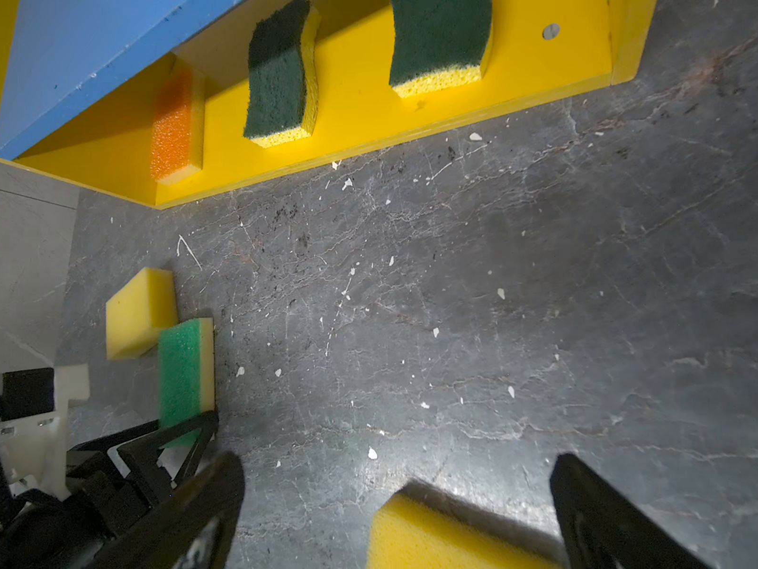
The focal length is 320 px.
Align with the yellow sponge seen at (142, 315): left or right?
left

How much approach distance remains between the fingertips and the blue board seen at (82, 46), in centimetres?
18.8

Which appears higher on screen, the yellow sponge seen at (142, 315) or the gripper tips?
The yellow sponge seen at (142, 315).

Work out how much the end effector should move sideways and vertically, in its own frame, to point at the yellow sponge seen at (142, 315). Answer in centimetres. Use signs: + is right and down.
[-28.2, 10.1]

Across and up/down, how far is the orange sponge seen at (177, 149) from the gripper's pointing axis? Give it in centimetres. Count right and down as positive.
[-24.3, -5.4]

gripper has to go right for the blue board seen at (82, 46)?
No.

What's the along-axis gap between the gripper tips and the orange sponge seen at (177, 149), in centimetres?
32.5

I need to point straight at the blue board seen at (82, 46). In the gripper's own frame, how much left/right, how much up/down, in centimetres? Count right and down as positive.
[-19.9, -12.4]

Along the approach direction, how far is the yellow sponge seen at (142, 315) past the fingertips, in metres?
0.245

